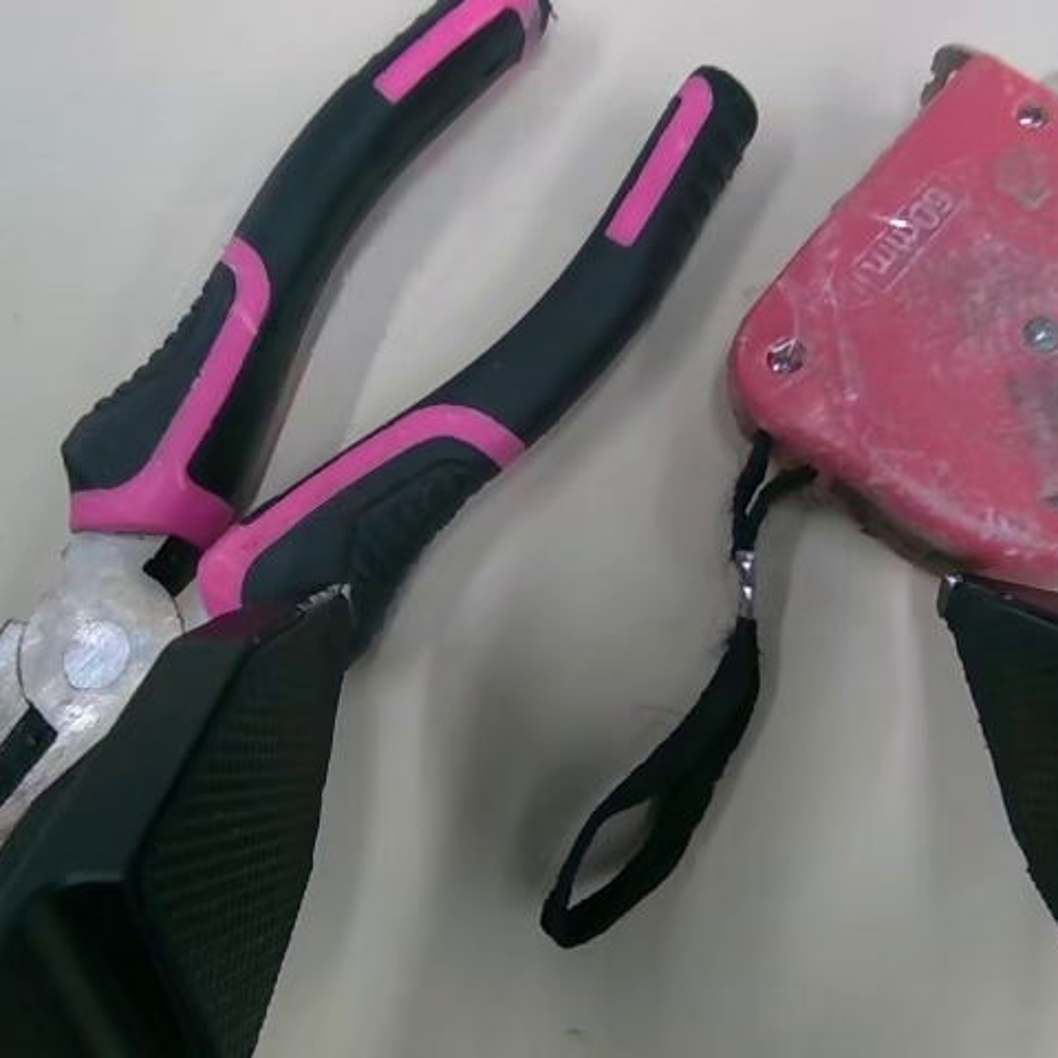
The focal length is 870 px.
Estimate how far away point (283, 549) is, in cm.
10.6
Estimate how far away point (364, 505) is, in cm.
10.8
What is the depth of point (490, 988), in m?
0.102
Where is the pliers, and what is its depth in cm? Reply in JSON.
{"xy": [166, 457], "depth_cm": 11.1}
